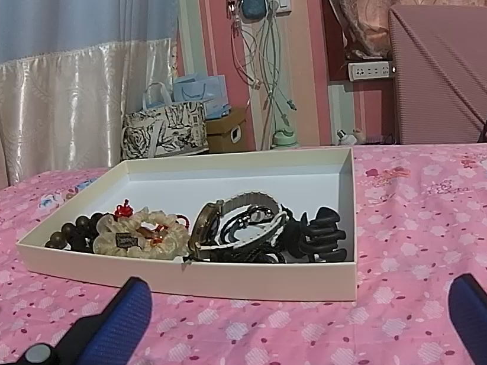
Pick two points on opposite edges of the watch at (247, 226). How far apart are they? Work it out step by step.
Actual span ≈ 7.4 cm
Opposite edges: (192, 226), (283, 226)
Span in pixels = 283 - 192 = 91 px
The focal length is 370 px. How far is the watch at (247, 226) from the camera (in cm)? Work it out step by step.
Depth = focal length * actual span / span in pixels = 370 * 7.4 / 91 = 30.1 cm
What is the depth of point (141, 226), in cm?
30.7
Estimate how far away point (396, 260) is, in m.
0.28
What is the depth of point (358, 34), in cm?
119.1
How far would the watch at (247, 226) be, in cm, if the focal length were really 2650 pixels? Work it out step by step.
Depth = focal length * actual span / span in pixels = 2650 * 7.4 / 91 = 215.5 cm
